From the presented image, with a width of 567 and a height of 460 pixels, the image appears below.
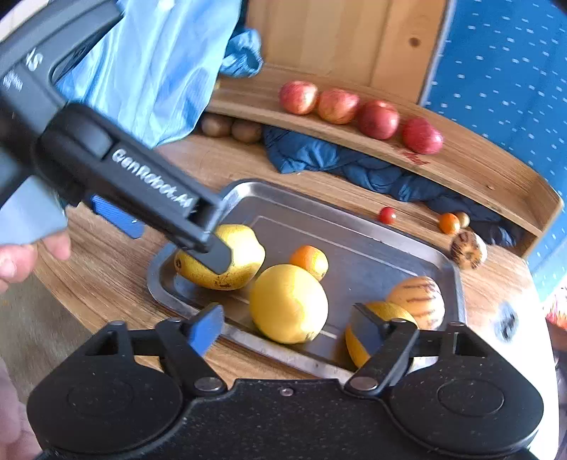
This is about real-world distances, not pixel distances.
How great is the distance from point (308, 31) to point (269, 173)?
283mm

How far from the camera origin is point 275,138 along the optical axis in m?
0.399

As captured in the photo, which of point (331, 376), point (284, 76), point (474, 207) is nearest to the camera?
point (331, 376)

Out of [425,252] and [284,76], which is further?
[284,76]

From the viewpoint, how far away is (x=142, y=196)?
8.1cm

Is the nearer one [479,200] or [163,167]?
[163,167]

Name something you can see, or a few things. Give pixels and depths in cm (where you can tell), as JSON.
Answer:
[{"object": "small orange", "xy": [310, 261], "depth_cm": 22.7}, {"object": "round yellow fruit", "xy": [288, 304]}, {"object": "striped pepino melon", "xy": [420, 299], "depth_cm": 19.3}]

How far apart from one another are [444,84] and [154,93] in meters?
0.467

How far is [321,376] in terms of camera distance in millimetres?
172

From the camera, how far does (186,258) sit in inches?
7.52

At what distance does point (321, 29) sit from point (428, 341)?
0.490m

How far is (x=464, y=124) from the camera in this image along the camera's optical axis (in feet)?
1.147

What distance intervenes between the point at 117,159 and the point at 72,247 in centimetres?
23.7

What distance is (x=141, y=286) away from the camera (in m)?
0.213

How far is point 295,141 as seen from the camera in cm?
37.6

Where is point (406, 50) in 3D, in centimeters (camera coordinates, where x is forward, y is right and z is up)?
(31.7, 19.8, 31.8)

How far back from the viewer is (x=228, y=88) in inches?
18.13

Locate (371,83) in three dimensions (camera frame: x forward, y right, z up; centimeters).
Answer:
(38.1, 14.6, 27.7)
